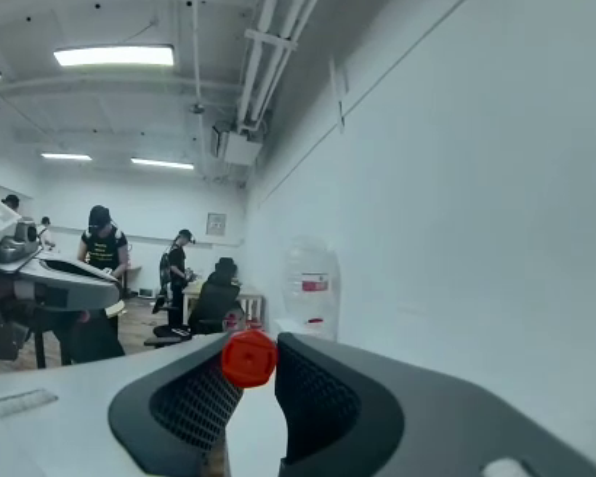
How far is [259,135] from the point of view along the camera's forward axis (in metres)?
2.685

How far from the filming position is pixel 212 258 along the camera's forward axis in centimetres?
426.3

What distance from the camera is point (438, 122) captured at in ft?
2.218

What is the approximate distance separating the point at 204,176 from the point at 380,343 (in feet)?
14.163

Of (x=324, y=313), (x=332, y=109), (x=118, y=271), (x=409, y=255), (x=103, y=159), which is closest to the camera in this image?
(x=409, y=255)

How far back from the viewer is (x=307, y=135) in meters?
1.778

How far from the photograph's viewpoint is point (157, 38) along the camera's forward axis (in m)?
1.515

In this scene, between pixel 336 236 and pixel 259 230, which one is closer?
pixel 336 236

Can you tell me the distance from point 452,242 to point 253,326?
1955 mm

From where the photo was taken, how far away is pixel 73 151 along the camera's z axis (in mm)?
2804

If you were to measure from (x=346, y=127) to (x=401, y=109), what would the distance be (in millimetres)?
445

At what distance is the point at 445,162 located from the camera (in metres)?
0.662

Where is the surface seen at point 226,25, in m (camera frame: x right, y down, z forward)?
(-0.650, -2.123, 1.564)

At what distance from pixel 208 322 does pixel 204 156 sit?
2.666 metres

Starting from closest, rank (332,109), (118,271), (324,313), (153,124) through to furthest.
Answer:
(324,313), (332,109), (118,271), (153,124)

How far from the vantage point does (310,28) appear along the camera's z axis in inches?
67.02

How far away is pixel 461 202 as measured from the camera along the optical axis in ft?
2.015

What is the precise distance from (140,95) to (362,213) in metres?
3.223

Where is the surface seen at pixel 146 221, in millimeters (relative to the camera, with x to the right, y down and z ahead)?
(-2989, -310, 3734)

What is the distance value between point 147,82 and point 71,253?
3.701m

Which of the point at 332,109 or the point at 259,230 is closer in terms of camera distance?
the point at 332,109

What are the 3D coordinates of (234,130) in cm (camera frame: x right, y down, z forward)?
(-80.0, -141.4, 259.1)

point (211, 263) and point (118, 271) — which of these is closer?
point (118, 271)
